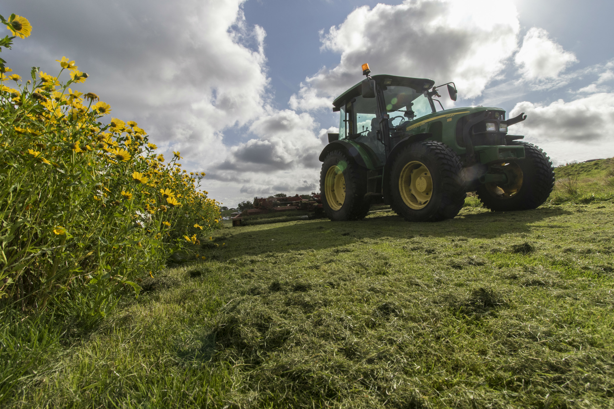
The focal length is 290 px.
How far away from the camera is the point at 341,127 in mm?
6496

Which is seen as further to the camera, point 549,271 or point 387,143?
point 387,143

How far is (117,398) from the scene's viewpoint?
0.80 meters

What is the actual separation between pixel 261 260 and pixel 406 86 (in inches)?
177

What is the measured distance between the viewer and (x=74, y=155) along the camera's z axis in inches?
47.0

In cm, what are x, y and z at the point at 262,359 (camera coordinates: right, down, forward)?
(-15, 52, 96)

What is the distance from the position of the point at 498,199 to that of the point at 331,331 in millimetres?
5307

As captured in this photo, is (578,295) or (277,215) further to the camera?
(277,215)

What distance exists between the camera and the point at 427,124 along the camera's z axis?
4.60 m

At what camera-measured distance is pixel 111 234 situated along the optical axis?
1.46 meters

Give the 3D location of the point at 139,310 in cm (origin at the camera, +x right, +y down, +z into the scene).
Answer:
(-82, 52, 141)

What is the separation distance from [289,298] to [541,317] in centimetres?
103

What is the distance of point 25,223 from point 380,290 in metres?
1.49

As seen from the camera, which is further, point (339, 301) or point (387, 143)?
point (387, 143)

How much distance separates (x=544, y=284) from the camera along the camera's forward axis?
1.42 metres

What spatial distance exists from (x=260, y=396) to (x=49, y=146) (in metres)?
1.22

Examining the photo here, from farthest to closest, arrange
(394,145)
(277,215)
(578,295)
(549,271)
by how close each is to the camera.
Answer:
(277,215), (394,145), (549,271), (578,295)

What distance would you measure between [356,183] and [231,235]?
2451mm

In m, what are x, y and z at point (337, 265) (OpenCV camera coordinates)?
(0.22, 0.44, 2.04)

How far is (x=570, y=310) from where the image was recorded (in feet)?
3.66

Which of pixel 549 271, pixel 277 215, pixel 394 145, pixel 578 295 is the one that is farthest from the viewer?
pixel 277 215

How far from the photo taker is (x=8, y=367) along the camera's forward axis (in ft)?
2.72

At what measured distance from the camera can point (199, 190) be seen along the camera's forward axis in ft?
14.1
